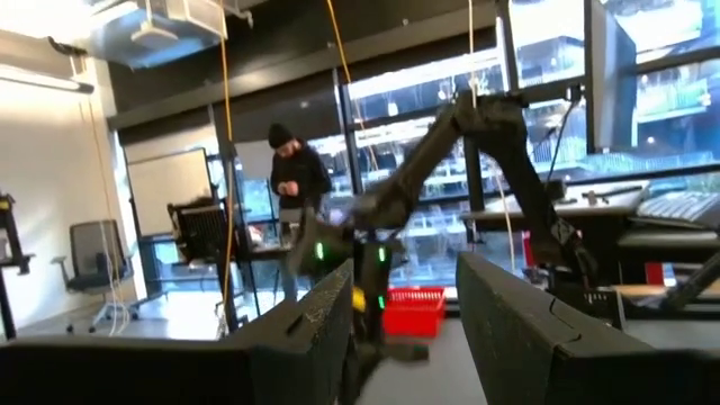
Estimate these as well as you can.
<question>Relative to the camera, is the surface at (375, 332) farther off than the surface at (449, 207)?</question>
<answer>no</answer>
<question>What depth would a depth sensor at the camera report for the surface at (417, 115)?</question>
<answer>about 3.31 m</answer>
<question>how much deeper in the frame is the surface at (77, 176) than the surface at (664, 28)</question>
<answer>about 1.05 m</answer>
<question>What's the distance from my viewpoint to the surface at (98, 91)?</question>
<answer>about 3.91 m</answer>
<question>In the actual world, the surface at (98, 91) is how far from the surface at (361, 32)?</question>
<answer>about 2.96 m</answer>
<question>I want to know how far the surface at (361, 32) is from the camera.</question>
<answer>about 3.21 m</answer>
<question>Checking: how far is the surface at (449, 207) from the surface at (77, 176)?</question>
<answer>about 3.79 m</answer>
